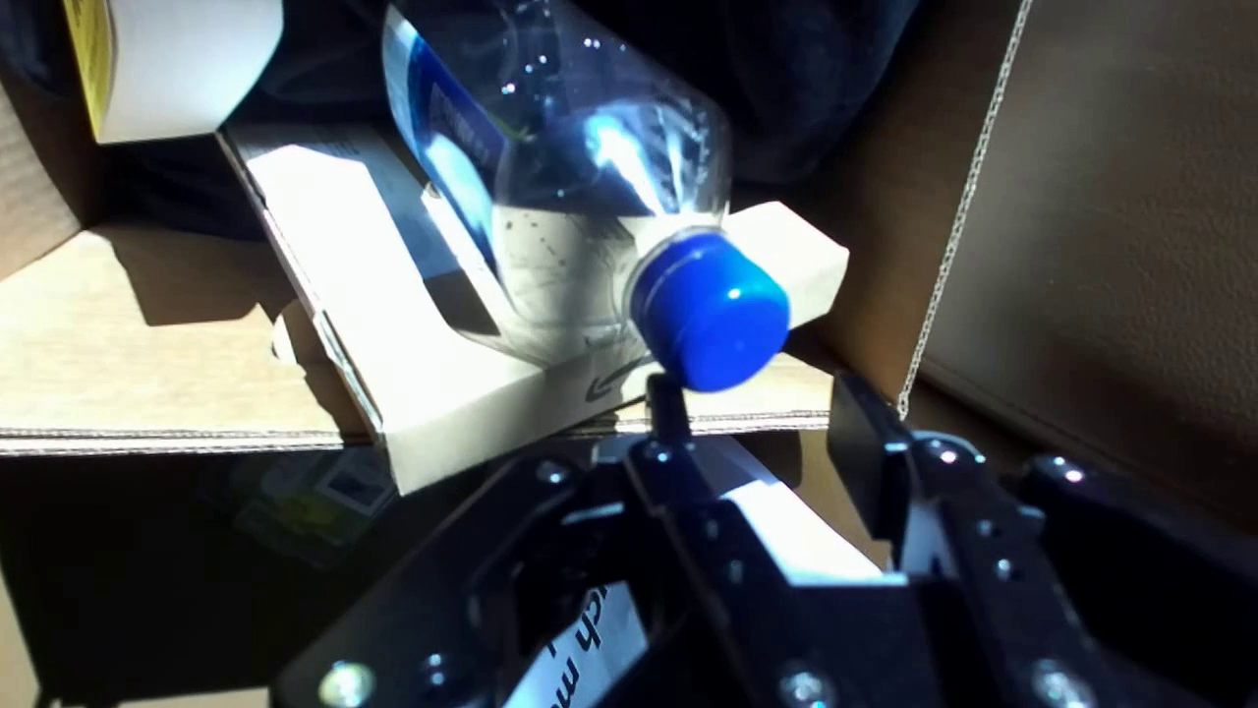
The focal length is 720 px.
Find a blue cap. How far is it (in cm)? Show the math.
Position in the image: (710, 306)
Edge pixels: (652, 258), (761, 367)
Size in the image = √((761 − 652)² + (367 − 258)²) = 154 px
Actual size ≈ 3.3 cm
Distance from the camera = focal length × actual size ÷ size in the image = 720 × 3.3 ÷ 154 = 15.4 cm
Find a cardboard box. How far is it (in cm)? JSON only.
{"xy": [142, 306], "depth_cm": 26.2}
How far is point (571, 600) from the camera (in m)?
0.121
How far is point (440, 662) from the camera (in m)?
0.082
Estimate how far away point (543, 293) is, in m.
0.184
